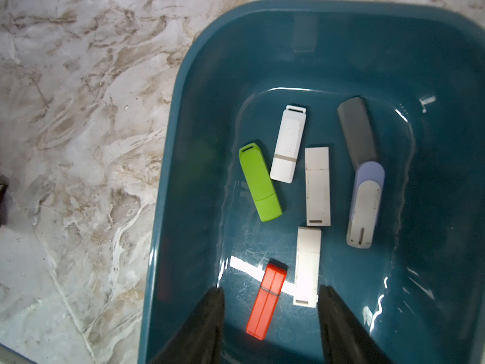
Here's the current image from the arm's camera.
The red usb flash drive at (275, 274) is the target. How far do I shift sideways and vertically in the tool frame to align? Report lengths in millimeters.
right 1, down 46

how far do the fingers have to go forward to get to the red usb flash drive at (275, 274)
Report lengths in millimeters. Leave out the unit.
51

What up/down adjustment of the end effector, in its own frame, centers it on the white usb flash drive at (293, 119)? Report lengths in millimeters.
up 58

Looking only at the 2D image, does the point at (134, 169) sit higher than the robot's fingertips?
yes

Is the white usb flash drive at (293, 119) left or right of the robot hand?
right

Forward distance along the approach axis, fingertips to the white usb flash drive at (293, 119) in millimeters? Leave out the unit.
96

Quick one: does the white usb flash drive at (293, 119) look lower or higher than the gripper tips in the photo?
higher

